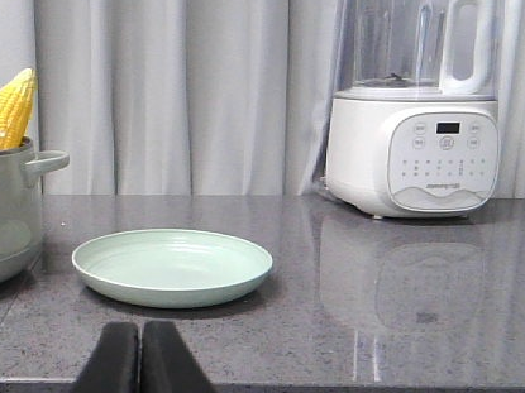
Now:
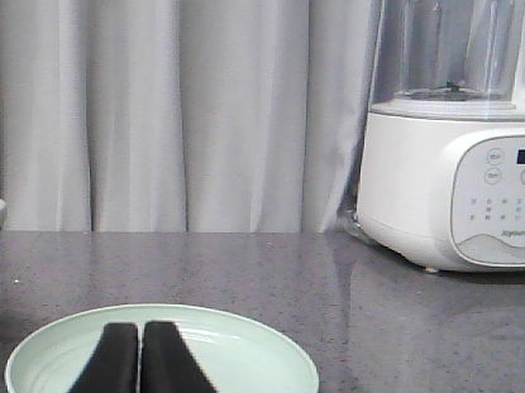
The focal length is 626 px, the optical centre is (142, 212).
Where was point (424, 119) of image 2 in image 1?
[369, 101]
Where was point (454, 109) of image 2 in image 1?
[393, 93]
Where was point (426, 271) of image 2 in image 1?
[374, 218]
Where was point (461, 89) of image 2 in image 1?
[403, 78]
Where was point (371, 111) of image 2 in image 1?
[334, 97]
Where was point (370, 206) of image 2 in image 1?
[333, 170]
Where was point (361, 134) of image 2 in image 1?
[328, 115]
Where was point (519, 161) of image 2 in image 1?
[438, 131]
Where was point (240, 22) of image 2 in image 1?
[234, 26]
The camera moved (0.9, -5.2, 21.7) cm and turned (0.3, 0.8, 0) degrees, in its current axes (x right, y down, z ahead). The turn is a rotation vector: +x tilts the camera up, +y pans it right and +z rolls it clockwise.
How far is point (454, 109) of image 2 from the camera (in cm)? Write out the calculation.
In image 1: (393, 93)
Lens distortion: small
Corrected for the turn = (393, 93) rotated by (-0.3, -0.8, 0) degrees = (383, 97)
Parallax in x = 383 − 454 = -71 px
Pixels from centre = 383 − 142 = 241 px
Depth = (focal length × move right − pixels from centre × move ahead) ÷ parallax = (626 × 0.9 − 241 × 21.7) ÷ (-71) = (563.4 − 5229.7) ÷ (-71) = -4666.3 ÷ (-71) = 65.7 cm
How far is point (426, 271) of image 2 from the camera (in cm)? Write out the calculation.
In image 1: (374, 218)
Lens distortion: small
Corrected for the turn = (374, 218) rotated by (-0.3, -0.8, 0) degrees = (364, 221)
Parallax in x = 364 − 426 = -62 px
Pixels from centre = 364 − 142 = 222 px
Depth = (focal length × move right − pixels from centre × move ahead) ÷ parallax = (626 × 0.9 − 222 × 21.7) ÷ (-62) = (563.4 − 4817.4) ÷ (-62) = -4254 ÷ (-62) = 68.6 cm
